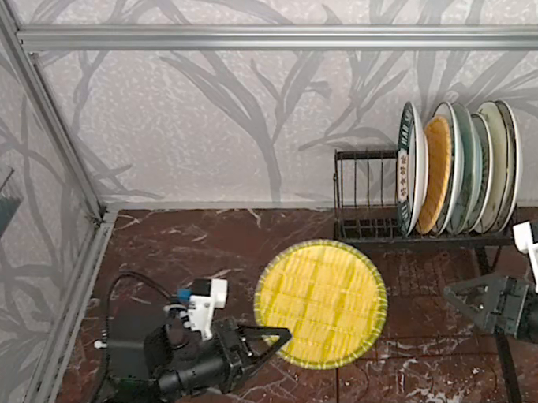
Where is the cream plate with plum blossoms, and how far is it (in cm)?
(506, 147), 79.2 cm
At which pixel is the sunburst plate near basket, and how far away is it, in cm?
(491, 108), 84.8 cm
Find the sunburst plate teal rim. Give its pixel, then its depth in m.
(507, 116), 0.811 m
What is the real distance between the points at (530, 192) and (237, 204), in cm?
64.5
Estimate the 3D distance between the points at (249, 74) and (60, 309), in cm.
59.1
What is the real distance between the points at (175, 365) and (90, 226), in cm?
72.2
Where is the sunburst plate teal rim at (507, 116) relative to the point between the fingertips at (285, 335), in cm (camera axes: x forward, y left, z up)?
3.2, -30.6, 30.2
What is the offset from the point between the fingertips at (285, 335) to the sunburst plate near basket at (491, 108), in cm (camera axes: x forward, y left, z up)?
6.9, -29.2, 32.2
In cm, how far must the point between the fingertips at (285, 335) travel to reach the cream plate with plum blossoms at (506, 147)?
39.4
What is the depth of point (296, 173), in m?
1.238
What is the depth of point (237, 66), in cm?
104.0
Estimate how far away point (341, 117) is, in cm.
112.7
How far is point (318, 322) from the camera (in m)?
0.793
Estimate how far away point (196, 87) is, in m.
1.067
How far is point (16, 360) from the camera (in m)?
1.014
